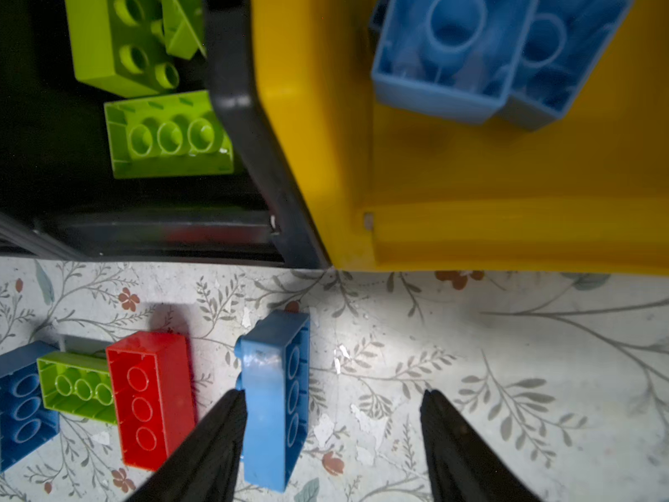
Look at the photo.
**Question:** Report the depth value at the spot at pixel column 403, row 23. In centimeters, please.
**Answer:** 6.8

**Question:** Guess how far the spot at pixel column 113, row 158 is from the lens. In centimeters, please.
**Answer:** 13.2

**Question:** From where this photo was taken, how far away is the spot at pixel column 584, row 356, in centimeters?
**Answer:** 11.3

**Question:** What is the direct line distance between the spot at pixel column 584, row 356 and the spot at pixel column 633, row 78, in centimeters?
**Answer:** 9.6

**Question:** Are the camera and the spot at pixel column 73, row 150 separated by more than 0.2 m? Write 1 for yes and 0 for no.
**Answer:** 0

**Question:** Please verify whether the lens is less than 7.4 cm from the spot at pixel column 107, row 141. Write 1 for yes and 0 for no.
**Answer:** 0

